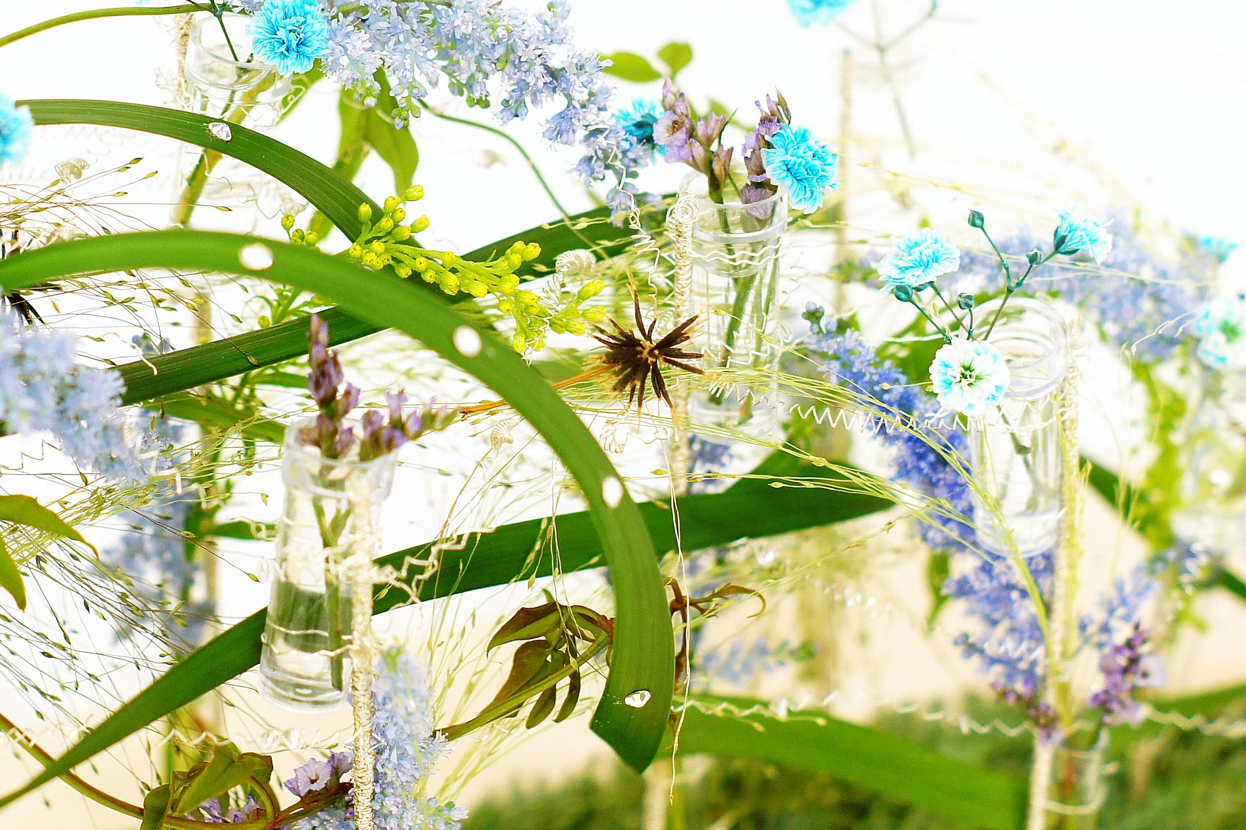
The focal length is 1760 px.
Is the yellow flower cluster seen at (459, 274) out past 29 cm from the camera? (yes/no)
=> Yes.
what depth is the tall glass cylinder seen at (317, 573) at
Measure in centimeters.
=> The camera is separated from the tall glass cylinder seen at (317, 573) by 44.6 cm.
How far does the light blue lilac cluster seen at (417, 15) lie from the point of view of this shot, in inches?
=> The distance between the lens and the light blue lilac cluster seen at (417, 15) is 19.4 in.
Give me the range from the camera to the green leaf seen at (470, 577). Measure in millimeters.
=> The distance between the lens and the green leaf seen at (470, 577) is 496 mm.
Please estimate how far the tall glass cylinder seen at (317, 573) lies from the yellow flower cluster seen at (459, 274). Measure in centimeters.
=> The tall glass cylinder seen at (317, 573) and the yellow flower cluster seen at (459, 274) are 8.5 cm apart.
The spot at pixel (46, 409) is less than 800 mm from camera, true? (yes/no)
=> Yes.
